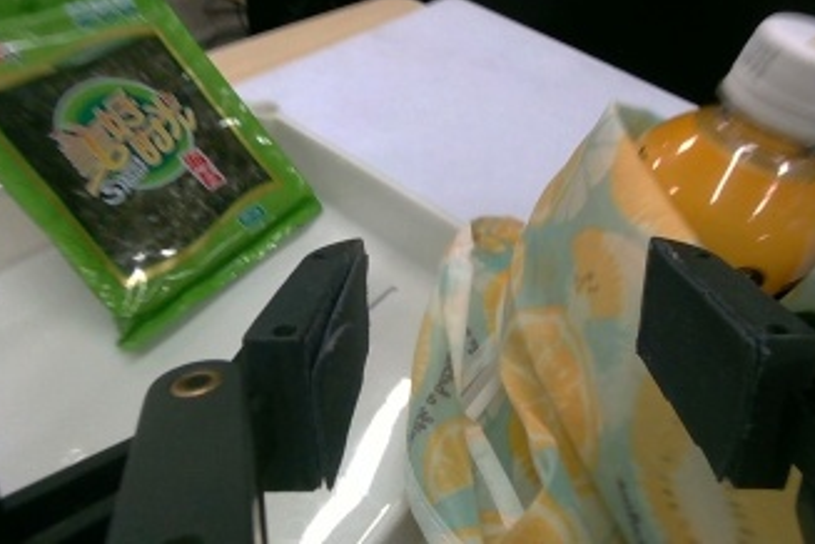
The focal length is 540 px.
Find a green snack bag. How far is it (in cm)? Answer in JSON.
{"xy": [78, 88], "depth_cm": 22.4}
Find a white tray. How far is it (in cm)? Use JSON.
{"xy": [36, 388], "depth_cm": 19.6}
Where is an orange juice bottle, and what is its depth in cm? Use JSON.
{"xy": [733, 155], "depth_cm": 13.2}
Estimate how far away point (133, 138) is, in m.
0.23
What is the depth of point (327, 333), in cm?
7.8
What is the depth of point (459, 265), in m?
0.19
